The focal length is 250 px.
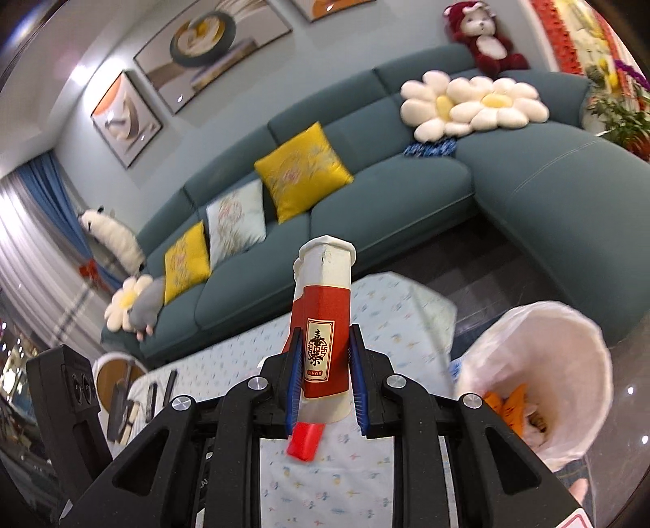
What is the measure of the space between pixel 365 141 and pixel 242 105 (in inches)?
32.09

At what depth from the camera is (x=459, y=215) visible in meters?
0.875

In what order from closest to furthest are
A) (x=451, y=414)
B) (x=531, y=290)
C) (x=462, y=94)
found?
(x=451, y=414)
(x=531, y=290)
(x=462, y=94)

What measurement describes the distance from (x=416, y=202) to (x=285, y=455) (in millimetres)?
867

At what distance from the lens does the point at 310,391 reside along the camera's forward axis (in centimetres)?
10.1

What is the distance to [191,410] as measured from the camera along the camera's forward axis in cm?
6.1

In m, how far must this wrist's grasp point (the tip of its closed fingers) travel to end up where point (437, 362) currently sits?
0.313

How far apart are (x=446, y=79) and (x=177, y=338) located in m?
2.112

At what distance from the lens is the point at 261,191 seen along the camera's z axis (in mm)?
1337

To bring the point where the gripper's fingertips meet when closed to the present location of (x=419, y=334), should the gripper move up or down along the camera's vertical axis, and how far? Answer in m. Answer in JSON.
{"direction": "down", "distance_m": 0.073}

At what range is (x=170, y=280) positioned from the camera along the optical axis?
1.392 m

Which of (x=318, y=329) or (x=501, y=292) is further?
(x=501, y=292)

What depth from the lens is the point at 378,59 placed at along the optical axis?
1.118m

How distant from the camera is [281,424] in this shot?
0.209ft

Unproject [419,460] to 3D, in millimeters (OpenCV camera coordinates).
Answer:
(22, 44, 44)

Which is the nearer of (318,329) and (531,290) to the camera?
(318,329)

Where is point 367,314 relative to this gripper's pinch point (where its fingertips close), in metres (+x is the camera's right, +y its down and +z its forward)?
(0.084, 0.049, 0.386)

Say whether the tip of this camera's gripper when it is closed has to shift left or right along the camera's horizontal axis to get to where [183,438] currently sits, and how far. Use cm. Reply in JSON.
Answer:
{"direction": "left", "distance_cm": 4.0}

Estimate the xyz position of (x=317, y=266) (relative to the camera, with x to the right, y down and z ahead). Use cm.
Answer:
(-0.5, -0.3, 12.8)

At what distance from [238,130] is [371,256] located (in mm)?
1193

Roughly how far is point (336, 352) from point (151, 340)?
1.641m

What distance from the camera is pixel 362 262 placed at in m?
0.968

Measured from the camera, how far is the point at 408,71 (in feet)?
3.489

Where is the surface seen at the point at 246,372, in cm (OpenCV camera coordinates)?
(-19.8, 24.8, 57.0)

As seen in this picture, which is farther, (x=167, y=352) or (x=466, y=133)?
(x=167, y=352)

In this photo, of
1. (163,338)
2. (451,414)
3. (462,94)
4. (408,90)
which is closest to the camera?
(451,414)

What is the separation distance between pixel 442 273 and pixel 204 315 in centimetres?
114.4
